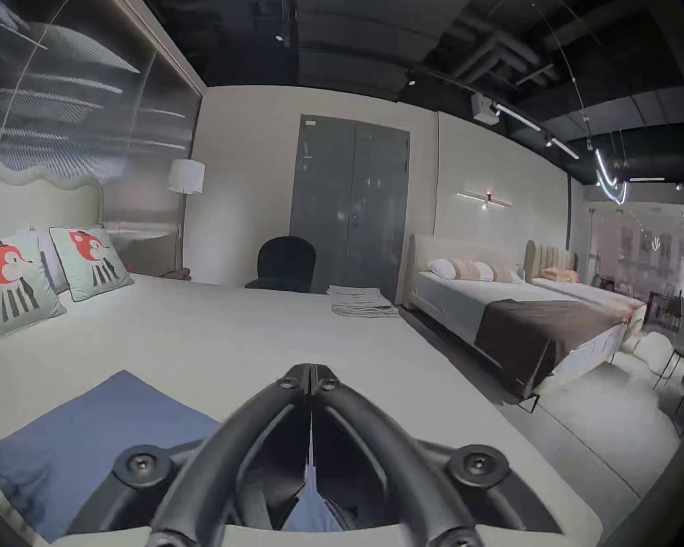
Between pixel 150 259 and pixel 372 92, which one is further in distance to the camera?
pixel 372 92

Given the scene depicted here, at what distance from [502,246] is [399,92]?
8.826ft

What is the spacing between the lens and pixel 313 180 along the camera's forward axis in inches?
106.40

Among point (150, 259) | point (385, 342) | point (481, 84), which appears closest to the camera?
point (385, 342)

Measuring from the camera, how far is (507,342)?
4.267 feet

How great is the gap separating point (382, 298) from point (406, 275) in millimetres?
1961

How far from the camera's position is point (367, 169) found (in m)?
2.791

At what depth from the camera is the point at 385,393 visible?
0.528 m

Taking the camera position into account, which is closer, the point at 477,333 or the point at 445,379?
the point at 445,379

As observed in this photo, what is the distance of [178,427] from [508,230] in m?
4.307

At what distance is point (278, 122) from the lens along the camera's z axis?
2.487 m

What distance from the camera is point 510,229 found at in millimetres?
3269

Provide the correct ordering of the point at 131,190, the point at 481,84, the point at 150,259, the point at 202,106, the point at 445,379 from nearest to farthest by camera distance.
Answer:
1. the point at 445,379
2. the point at 131,190
3. the point at 150,259
4. the point at 202,106
5. the point at 481,84

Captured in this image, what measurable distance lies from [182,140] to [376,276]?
116.03 inches

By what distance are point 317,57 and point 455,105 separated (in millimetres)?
2211

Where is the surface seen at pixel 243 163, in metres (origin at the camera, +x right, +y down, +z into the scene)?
(-1.160, -1.315, 2.503)

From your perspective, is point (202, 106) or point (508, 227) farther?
point (508, 227)

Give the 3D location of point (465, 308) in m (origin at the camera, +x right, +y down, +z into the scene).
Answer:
(1.034, 0.298, 1.847)

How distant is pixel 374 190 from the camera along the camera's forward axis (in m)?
2.856

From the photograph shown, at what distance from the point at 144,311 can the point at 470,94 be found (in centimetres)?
466.3

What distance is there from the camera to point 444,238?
115.58 inches

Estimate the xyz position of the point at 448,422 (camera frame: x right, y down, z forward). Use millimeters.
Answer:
(237, 319, 427)

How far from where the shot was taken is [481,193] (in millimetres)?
3075
